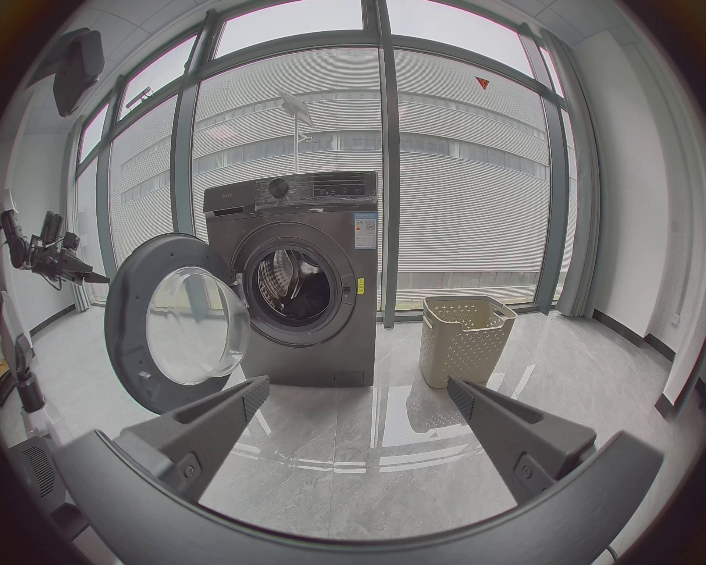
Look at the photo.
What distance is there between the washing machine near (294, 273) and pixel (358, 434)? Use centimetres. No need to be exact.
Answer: Around 63 cm, point to point.
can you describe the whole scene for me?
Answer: a dark grey front-loading washer stands on a shiny tiled floor with its round door swung open, and a beige basket with holes in it sits to its right. behind them are tall windows looking out on a pale building with horizontal lines. two dark gripper fingers reach in from the bottom, and part of some robotic equipment shows on the left.
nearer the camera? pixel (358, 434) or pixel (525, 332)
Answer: That's pixel (358, 434).
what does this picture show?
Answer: it's a fisheye view from a gripper facing an open front-loading washer and a beige laundry-style basket in a bright room with big windows.
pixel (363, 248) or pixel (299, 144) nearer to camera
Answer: Pixel (363, 248) is closer.
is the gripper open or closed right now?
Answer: it's open, with its two fingers spread well apart.
